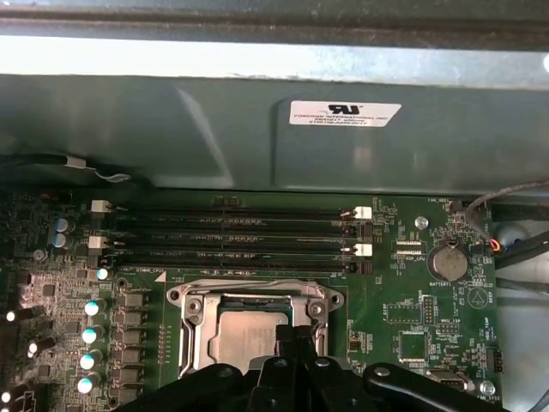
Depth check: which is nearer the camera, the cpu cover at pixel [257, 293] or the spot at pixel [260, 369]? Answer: Should be the spot at pixel [260, 369].
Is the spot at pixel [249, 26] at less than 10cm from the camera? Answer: yes
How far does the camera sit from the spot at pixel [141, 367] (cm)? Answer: That's 19.2cm.
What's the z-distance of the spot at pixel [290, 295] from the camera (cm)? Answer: I'd estimate 19.6cm.
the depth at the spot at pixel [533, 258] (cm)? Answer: It's roughly 22.0cm from the lens.
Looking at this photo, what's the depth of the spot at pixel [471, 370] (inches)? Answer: The spot at pixel [471, 370] sits about 7.7in away.
